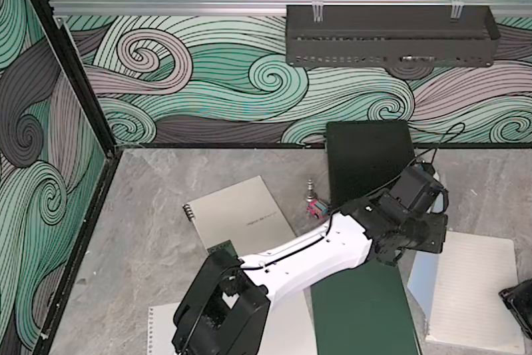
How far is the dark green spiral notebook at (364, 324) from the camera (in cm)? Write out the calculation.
Endpoints: (315, 329), (413, 318)
True size ≈ 19.0 cm
Apparent size = √((413 − 315)² + (329 − 318)²) = 99 px
Focal length ≈ 480 px
Depth = focal length × true size / apparent size = 480 × 19.0 / 99 = 92.1 cm
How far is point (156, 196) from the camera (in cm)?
113.8
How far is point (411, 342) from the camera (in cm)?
91.0
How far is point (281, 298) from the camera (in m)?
0.555
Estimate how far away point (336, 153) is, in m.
1.153
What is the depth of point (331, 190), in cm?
108.1
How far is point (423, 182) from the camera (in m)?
0.680
